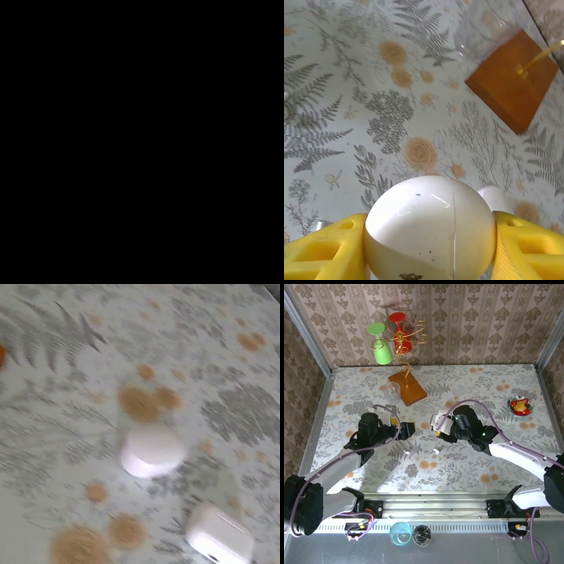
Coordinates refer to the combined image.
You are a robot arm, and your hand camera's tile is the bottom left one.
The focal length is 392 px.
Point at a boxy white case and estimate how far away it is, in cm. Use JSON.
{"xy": [219, 537], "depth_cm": 30.3}
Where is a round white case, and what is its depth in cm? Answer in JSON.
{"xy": [154, 451], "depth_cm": 31.7}
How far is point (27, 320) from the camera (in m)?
0.37
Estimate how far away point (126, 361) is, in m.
0.41
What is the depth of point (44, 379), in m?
0.34
